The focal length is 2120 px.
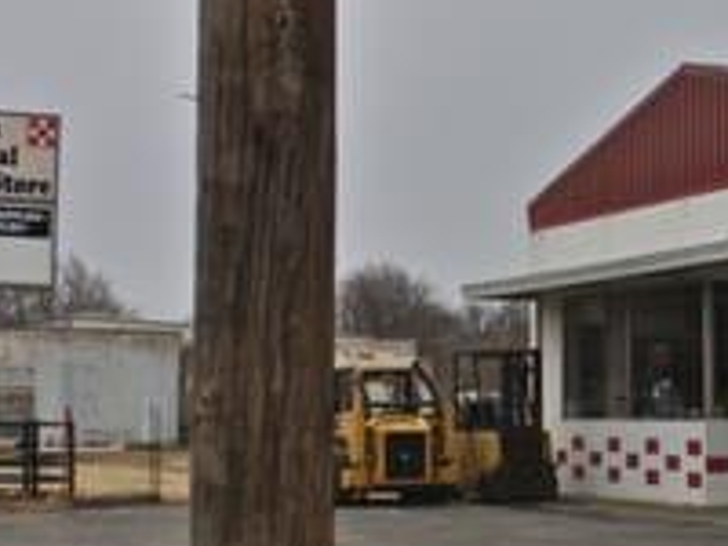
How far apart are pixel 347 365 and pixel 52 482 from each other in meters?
7.29

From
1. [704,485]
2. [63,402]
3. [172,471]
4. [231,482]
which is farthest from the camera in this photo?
[63,402]

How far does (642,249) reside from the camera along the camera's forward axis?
3073cm

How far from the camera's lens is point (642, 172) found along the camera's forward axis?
30.9 metres

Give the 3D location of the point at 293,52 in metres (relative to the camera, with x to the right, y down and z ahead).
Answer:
(-0.12, -0.39, 3.74)

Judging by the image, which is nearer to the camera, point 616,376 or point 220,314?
point 220,314

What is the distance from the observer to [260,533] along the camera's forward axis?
145 inches

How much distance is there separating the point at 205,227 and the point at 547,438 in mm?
27153

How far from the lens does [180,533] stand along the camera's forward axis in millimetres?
23999

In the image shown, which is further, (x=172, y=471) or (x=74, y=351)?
(x=74, y=351)

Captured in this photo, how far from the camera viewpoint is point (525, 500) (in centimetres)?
2992

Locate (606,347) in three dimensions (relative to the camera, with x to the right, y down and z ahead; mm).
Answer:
(3602, 1120, 31614)

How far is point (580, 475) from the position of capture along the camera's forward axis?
31744mm

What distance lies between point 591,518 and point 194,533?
870 inches

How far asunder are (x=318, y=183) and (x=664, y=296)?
87.9ft

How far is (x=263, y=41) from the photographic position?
12.2 feet

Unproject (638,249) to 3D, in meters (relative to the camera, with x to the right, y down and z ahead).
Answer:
(4.00, -0.34, 30.86)

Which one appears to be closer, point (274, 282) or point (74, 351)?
point (274, 282)

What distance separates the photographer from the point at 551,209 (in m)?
34.4

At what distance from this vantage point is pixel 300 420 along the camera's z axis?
3.70 metres

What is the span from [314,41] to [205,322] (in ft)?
1.74

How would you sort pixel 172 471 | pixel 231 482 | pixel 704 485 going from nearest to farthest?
pixel 231 482
pixel 704 485
pixel 172 471

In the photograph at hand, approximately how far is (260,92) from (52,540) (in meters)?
20.1
